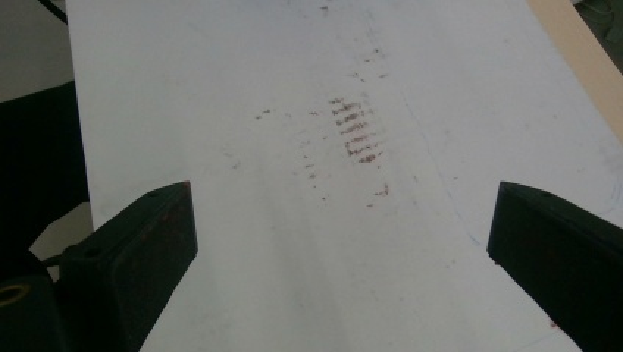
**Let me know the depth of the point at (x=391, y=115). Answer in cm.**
31.5 centimetres

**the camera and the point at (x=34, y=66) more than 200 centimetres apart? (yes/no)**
no

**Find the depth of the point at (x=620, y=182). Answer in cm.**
31.5 centimetres

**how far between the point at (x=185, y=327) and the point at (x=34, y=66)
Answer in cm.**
123.0 centimetres

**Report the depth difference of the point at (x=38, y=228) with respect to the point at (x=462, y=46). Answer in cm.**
7.5 centimetres

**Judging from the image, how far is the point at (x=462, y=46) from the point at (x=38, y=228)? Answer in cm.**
58.0 centimetres

